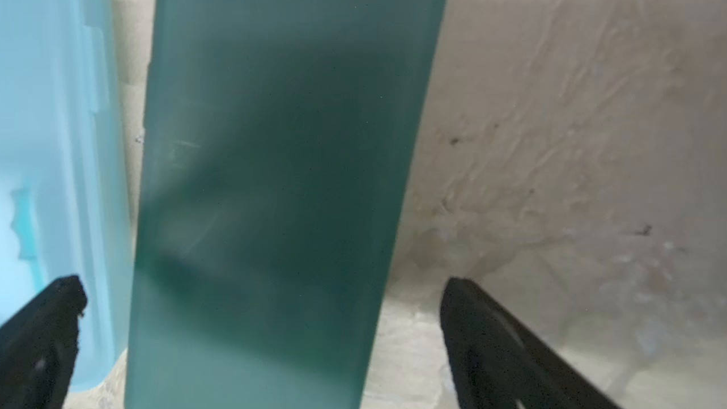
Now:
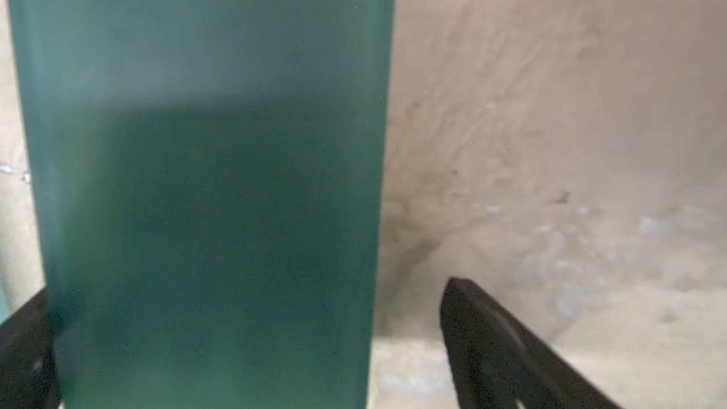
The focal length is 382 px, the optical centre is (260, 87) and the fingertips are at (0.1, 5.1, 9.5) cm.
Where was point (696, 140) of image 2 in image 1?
out of view
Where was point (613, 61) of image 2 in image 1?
[702, 100]
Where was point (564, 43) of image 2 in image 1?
[649, 81]
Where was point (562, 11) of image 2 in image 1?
[648, 50]
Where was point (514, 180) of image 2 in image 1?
[592, 206]
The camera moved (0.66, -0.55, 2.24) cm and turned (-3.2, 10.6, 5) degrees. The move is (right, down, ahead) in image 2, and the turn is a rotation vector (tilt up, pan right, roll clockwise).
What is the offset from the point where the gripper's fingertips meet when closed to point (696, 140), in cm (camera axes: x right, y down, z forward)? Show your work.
Same point in image 1: out of view, so can't triangulate
Depth by eye ≈ 9.2 cm
Right of the camera = (x - centre x) · depth / focal length = (696 - 260) · 9.2 / 382 = 10.5 cm
Down from the camera = (y - centre y) · depth / focal length = (140 - 87) · 9.2 / 382 = 1.3 cm
Offset = (right, down, depth) - fingertips = (10.5, 1.3, 9.2) - (0.1, 5.1, 9.5) = (10.4, -3.8, -0.3) cm
If I closed now, would that point be between the fingertips? no
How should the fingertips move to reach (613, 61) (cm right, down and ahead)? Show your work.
Same point in image 1: (702, 100)
Lens distortion: small
Corrected for the turn = (702, 100) rotated by (3.2, -10.6, -5) degrees = (564, 49)
Disparity in x = 564 - 613 = -49 px
Pixels from centre = 564 - 260 = 304 px
Depth = (focal length · move right - pixels from centre · move ahead) / disparity = (382 · 0.66 - 304 · 2.24) / (-49) = (252.12 - 680.96) / (-49) = -428.84 / (-49) = 8.8 cm
Right of the camera = (x - centre x) · depth / focal length = (613 - 260) · 8.8 / 382 = 8.1 cm
Down from the camera = (y - centre y) · depth / focal length = (61 - 87) · 8.8 / 382 = -0.6 cm
Offset = (right, down, depth) - fingertips = (8.1, -0.6, 8.8) - (0.1, 5.1, 9.5) = (8.0, -5.7, -0.7) cm
If I closed now, would that point be between the fingertips? no
